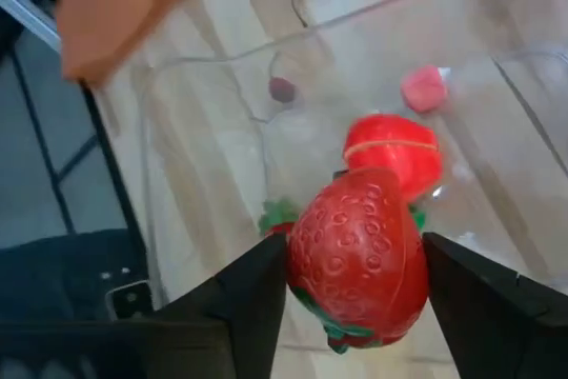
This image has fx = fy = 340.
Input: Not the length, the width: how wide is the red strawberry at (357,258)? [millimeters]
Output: about 39 millimeters
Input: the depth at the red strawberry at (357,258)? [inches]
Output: about 3.5 inches
